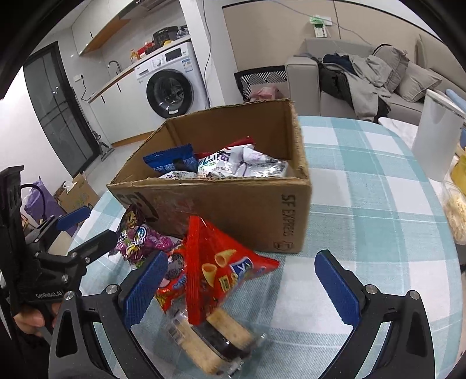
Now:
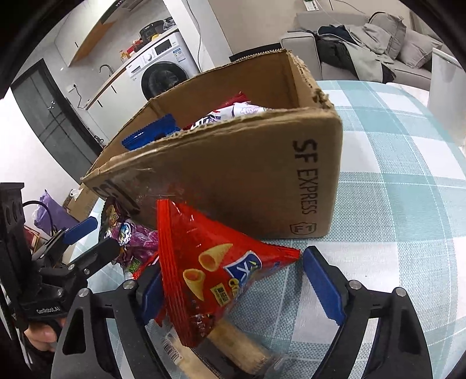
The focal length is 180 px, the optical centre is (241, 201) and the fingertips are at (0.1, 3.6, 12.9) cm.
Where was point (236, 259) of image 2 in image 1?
[238, 260]
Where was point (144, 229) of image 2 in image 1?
[156, 234]
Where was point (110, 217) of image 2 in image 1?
[128, 220]
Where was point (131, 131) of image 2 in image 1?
[152, 150]
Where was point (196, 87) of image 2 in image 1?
[209, 119]
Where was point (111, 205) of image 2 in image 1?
[131, 210]
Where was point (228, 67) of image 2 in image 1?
[238, 107]
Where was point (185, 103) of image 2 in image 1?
[198, 132]
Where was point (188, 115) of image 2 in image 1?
[202, 143]
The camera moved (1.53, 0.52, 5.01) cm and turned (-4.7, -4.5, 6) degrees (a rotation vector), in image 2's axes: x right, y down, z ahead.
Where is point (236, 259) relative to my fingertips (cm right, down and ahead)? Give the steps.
Match in image 1: (238, 260)
Lens distortion: small
With the camera's turn undone = (238, 260) rotated by (4.7, 4.5, -6) degrees = (257, 243)
Parallax in x = 257 − 236 = 21 px
Pixels from centre = 257 − 241 = 16 px
Depth = (focal length × move right − pixels from centre × move ahead) ÷ parallax = (180 × 1.53 − 16 × 5.01) ÷ 21 = (275.4 − 80.16) ÷ 21 = 195.24 ÷ 21 = 9.3 cm
Right of the camera = (x − centre x) × depth ÷ focal length = (236 − 241) × 9.3 ÷ 180 = -0.3 cm
Down from the camera = (y − centre y) × depth ÷ focal length = (259 − 201) × 9.3 ÷ 180 = 3.0 cm
From the fingertips = (right, down, depth) − fingertips = (-0.3, 3.0, 9.3) − (0.1, 3.6, 12.9) = (-0.4, -0.6, -3.6) cm
Between the fingers? maybe
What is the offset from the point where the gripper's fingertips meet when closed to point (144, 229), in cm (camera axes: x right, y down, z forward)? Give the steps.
Match in image 1: (156, 234)
Lens distortion: too large to triangulate
Estimated depth ≈ 15.0 cm
Right of the camera ≈ -9.1 cm
Down from the camera ≈ 2.6 cm
From the fingertips = (right, down, depth) − fingertips = (-9.1, 2.6, 15.0) − (0.1, 3.6, 12.9) = (-9.2, -1.0, 2.1) cm
Between the fingers? no
